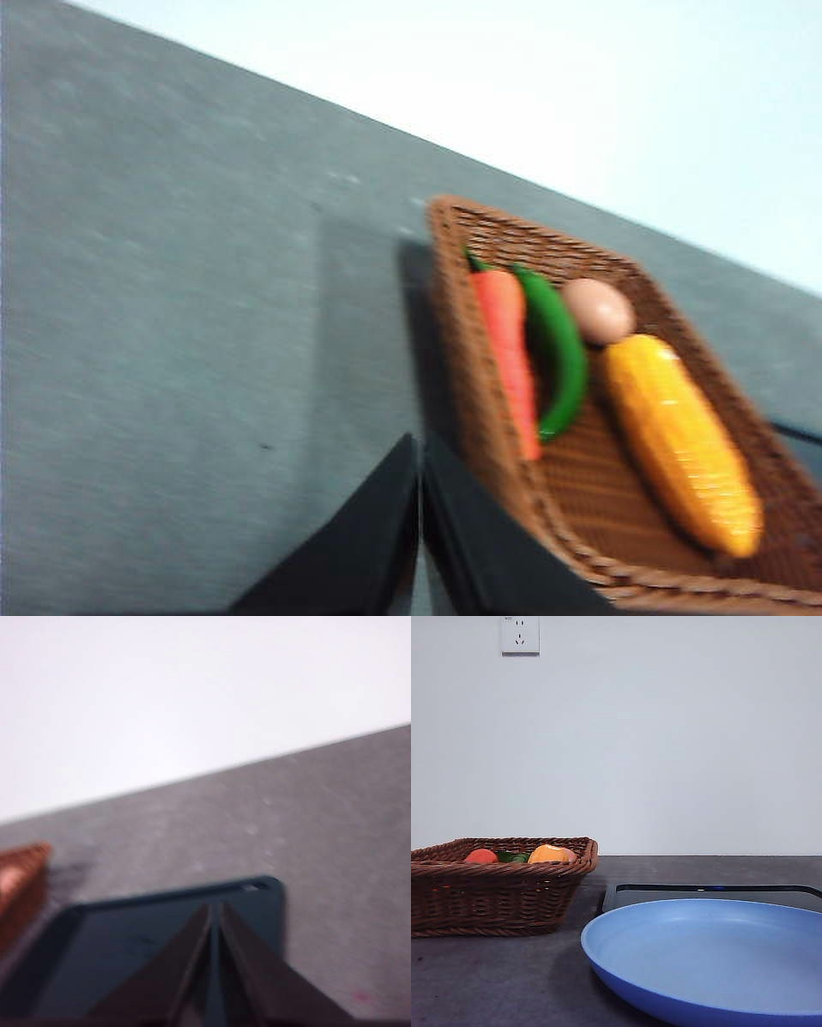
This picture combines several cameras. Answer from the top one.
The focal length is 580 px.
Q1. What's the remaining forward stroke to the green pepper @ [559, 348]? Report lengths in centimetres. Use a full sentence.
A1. In the pointing direction, the distance still to close between the jaws and the green pepper @ [559, 348] is 23.0 cm.

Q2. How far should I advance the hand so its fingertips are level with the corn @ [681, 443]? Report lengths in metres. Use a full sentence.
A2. The gripper's remaining advance to be level with the corn @ [681, 443] is 0.166 m.

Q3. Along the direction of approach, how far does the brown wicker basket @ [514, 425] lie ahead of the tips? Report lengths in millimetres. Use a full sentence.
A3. The gripper's remaining advance to be level with the brown wicker basket @ [514, 425] is 102 mm.

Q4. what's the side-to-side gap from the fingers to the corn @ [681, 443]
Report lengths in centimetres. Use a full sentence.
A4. The TCP must translate sideways to align with the corn @ [681, 443], by 13.9 cm right.

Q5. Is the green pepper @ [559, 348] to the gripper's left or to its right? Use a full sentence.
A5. The green pepper @ [559, 348] is positioned to the gripper's right.

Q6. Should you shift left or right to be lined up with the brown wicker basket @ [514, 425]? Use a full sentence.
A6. Relative to my fingers, the brown wicker basket @ [514, 425] is on my right.

